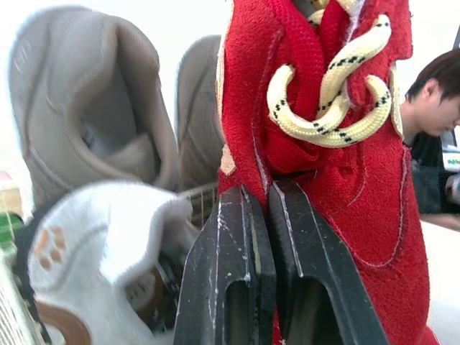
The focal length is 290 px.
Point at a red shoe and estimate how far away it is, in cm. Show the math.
Pixel: (355, 176)
Opposite edges: (219, 182), (410, 165)
Span in the image = sqrt((410 - 219)^2 + (182 - 165)^2) = 192 px
Actual span: about 6.7 cm
Distance = focal length * actual span / span in the image = 290 * 6.7 / 192 = 10.1 cm
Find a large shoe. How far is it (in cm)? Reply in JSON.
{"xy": [93, 121], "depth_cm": 15.7}
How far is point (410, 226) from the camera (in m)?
0.097
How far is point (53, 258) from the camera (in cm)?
11.0
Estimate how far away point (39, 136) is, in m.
0.142
